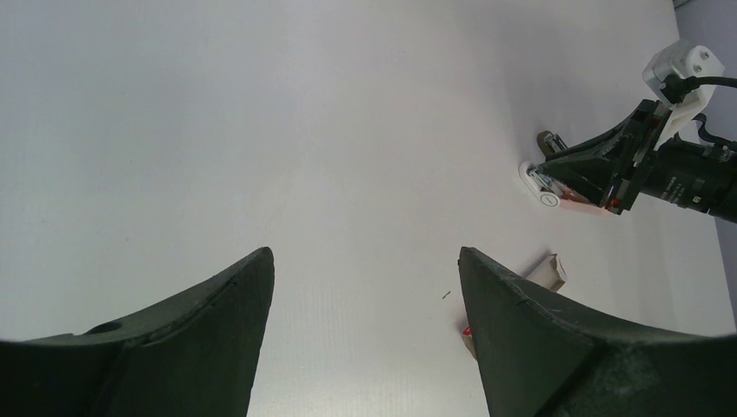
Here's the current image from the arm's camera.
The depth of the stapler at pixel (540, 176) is 458 millimetres.
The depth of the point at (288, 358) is 309 millimetres.
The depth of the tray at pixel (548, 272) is 459 millimetres.
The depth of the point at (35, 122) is 257 millimetres.
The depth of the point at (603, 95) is 578 millimetres.
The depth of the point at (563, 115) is 525 millimetres.
